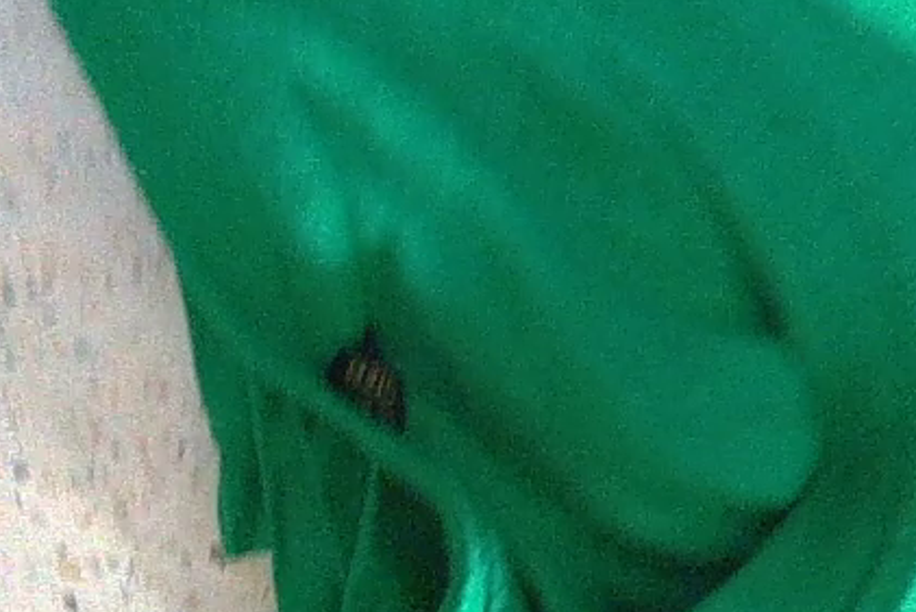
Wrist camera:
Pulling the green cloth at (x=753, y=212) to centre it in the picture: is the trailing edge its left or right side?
right
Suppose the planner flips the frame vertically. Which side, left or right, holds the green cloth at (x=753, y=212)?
right
